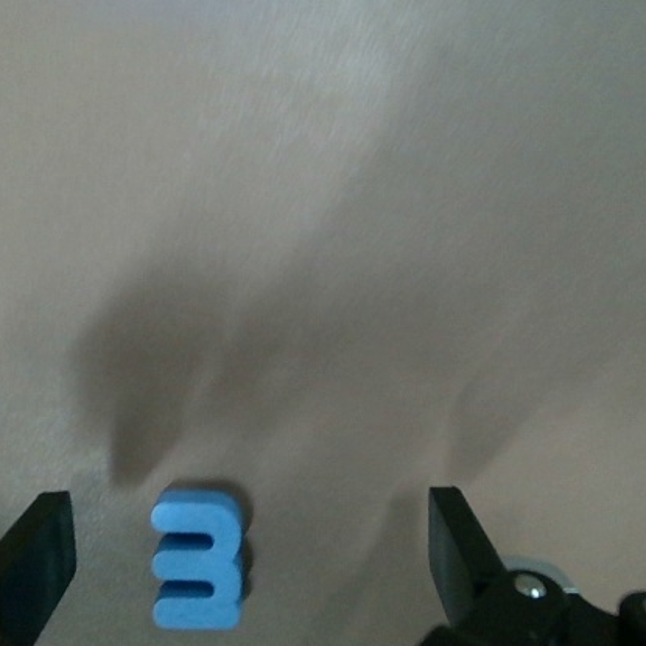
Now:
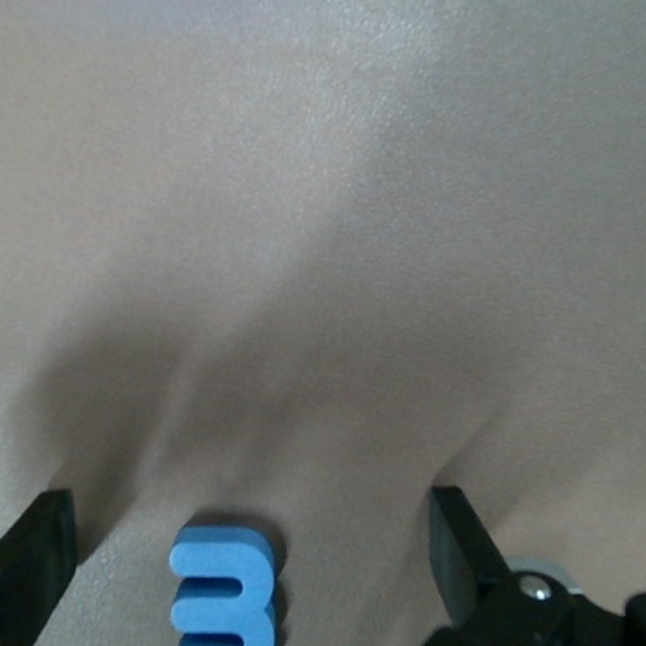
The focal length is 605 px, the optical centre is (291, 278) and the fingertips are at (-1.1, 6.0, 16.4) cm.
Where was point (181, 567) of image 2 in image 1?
[162, 524]
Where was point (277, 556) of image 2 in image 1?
[245, 516]
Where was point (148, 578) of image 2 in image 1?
[133, 534]
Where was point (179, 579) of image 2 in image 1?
[160, 535]
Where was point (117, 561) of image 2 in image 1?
[106, 519]
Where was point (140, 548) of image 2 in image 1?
[126, 508]
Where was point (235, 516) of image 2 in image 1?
[211, 482]
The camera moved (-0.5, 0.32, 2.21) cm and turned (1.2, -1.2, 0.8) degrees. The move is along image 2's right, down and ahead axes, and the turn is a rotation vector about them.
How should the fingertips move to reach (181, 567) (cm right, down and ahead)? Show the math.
Match in image 1: (162, 524)
Lens distortion: small
Corrected for the turn = (162, 524) rotated by (-1.2, 1.2, -0.8) degrees = (178, 540)
Shift in y = 540 - 567 = -27 px
Pixels from centre = 540 - 278 = 262 px
Depth = (focal length * move down - pixels from centre * move ahead) / shift = (605 * 0.32 - 262 * 2.21) / (-27) = (193.6 - 579.02) / (-27) = -385.42 / (-27) = 14.3 cm
Right of the camera = (x - centre x) * depth / focal length = (181 - 291) * 14.3 / 605 = -2.6 cm
Down from the camera = (y - centre y) * depth / focal length = (567 - 278) * 14.3 / 605 = 6.8 cm
From the fingertips = (right, down, depth) - fingertips = (-2.6, 6.8, 14.3) - (-1.1, 6.0, 16.4) = (-1.5, 0.8, -2.1) cm
If I closed now, would that point be between the fingertips? yes
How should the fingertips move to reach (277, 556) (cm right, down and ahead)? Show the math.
Match in image 1: (245, 516)
Lens distortion: small
Corrected for the turn = (245, 516) rotated by (-1.2, 1.2, -0.8) degrees = (261, 531)
Shift in y = 531 - 556 = -25 px
Pixels from centre = 531 - 278 = 253 px
Depth = (focal length * move down - pixels from centre * move ahead) / shift = (605 * 0.32 - 253 * 2.21) / (-25) = (193.6 - 559.13) / (-25) = -365.53 / (-25) = 14.6 cm
Right of the camera = (x - centre x) * depth / focal length = (277 - 291) * 14.6 / 605 = -0.3 cm
Down from the camera = (y - centre y) * depth / focal length = (556 - 278) * 14.6 / 605 = 6.7 cm
From the fingertips = (right, down, depth) - fingertips = (-0.3, 6.7, 14.6) - (-1.1, 6.0, 16.4) = (0.8, 0.7, -1.8) cm
If I closed now, would that point be between the fingertips? yes
